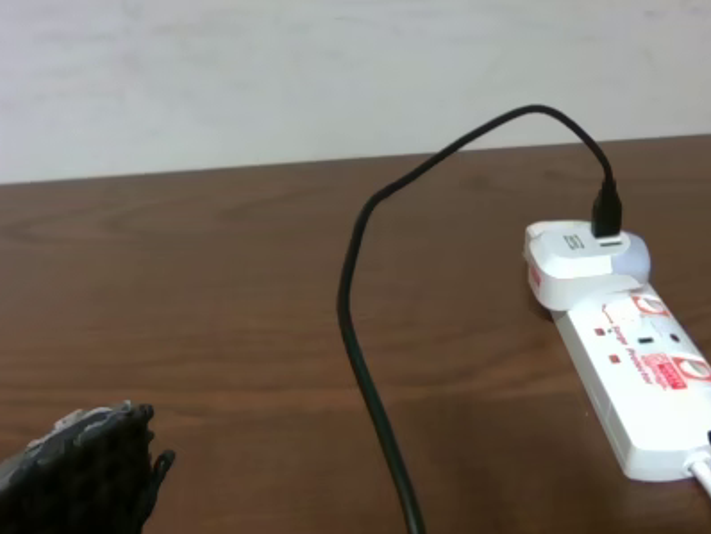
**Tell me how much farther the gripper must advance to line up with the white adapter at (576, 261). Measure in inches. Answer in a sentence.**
The along-axis distance from the fingertips to the white adapter at (576, 261) works out to 9.4 inches.

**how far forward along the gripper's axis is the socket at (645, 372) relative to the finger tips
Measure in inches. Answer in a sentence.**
Measured along the approach axis, the fingertips are short of the socket at (645, 372) by 6.8 inches.

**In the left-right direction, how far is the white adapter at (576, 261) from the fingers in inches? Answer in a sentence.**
Measured left/right from the fingertips, the white adapter at (576, 261) sits 3.5 inches to the right.

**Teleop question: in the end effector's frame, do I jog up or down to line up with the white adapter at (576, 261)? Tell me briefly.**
Shift down.

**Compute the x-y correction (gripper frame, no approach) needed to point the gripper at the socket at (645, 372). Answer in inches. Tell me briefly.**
It's 4.4 inches to the right and 4.5 inches down.

